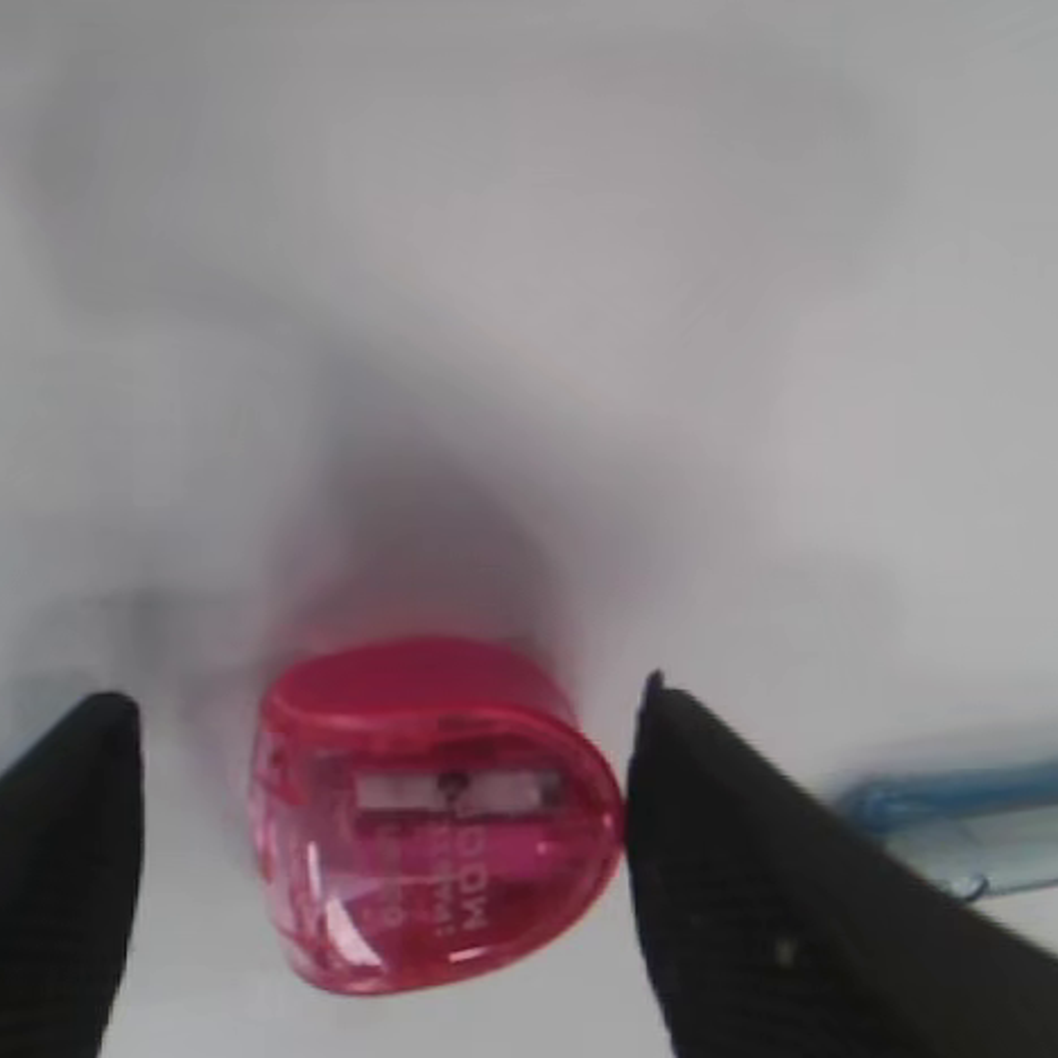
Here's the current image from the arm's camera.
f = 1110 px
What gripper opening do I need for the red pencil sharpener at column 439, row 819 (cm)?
about 4.0 cm
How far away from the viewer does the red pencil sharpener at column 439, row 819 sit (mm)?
about 118 mm
